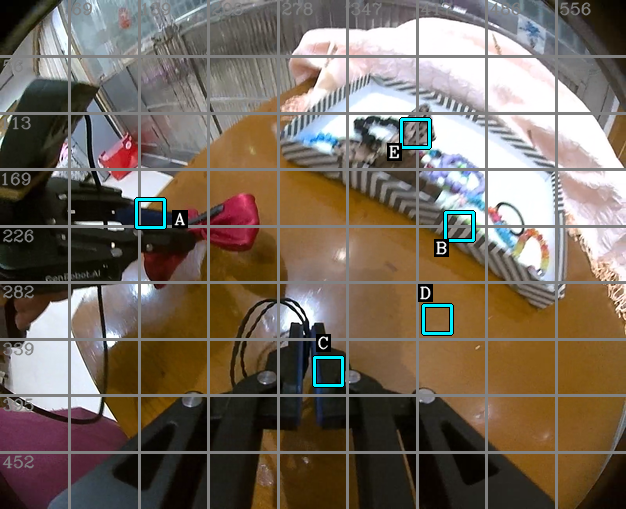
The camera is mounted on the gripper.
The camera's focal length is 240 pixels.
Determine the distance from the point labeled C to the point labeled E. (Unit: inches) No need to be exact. 10 inches
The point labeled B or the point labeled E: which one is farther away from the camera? the point labeled E
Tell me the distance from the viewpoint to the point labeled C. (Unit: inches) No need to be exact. 3 inches
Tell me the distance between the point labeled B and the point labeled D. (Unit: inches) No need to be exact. 3 inches
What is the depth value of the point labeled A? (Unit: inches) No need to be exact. 6 inches
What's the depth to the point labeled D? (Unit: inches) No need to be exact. 6 inches
